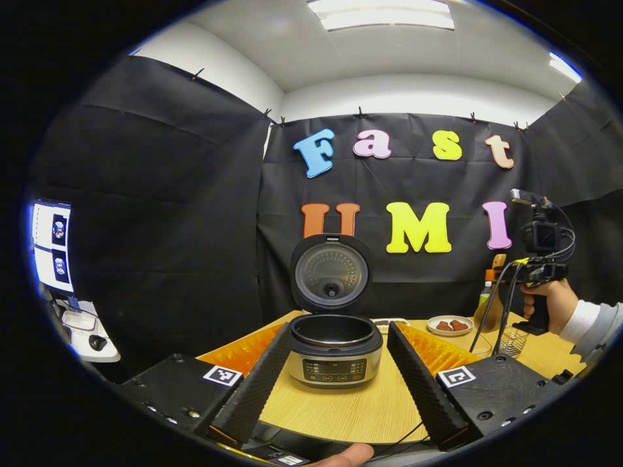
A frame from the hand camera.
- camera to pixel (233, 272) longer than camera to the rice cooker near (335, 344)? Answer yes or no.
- Yes.
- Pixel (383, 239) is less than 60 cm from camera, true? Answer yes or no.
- No.
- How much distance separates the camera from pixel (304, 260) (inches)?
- Roughly 21.4 in from the viewpoint.
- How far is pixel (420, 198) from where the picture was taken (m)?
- Estimated at 0.993 m.
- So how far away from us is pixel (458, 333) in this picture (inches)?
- 20.5 in, roughly.
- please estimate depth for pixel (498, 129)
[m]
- About 0.792 m.
